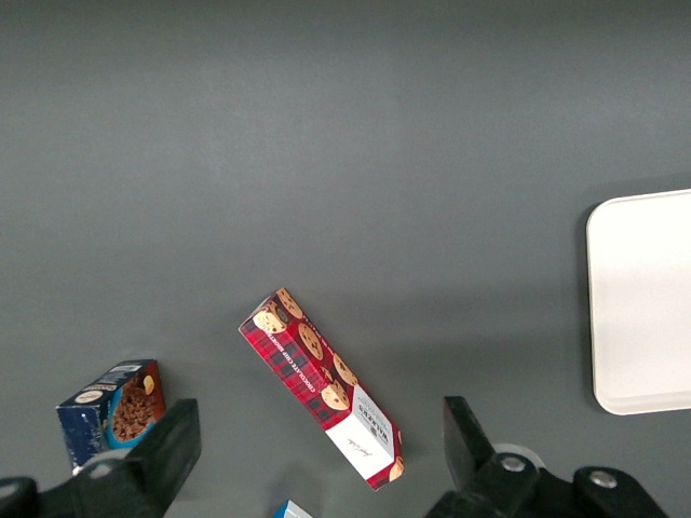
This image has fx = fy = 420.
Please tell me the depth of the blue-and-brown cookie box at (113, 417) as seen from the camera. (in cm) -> It's about 43.8 centimeters away.
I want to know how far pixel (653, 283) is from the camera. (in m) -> Looks like 0.496 meters.
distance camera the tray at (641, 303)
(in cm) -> Roughly 50.0 centimeters.
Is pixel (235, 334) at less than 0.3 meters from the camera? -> no
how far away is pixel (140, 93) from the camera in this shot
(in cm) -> Estimated at 47.8 centimeters.
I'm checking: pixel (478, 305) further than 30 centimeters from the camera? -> yes
